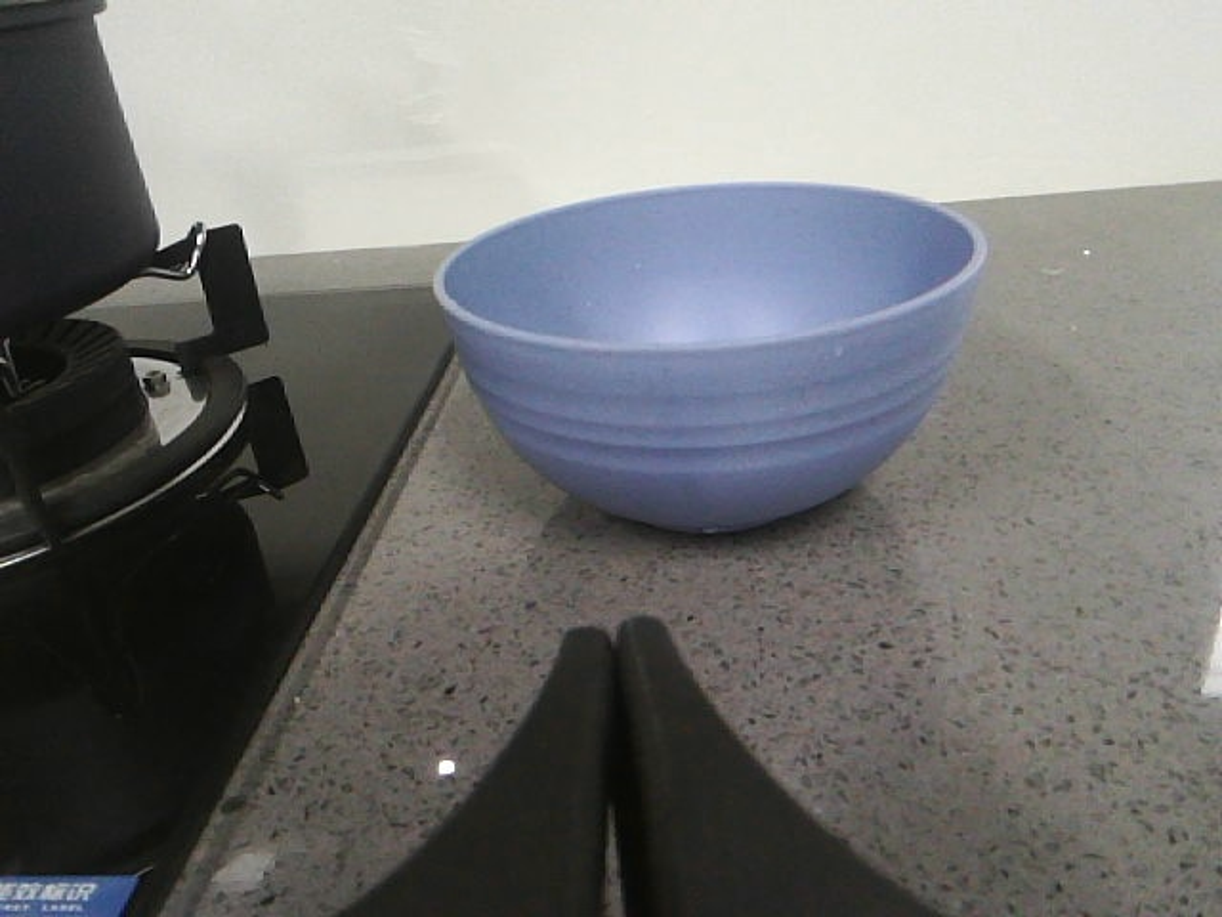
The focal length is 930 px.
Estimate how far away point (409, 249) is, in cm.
57.4
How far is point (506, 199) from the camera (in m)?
0.57
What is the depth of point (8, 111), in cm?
25.7
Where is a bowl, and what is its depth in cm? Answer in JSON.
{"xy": [701, 358], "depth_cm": 19.7}
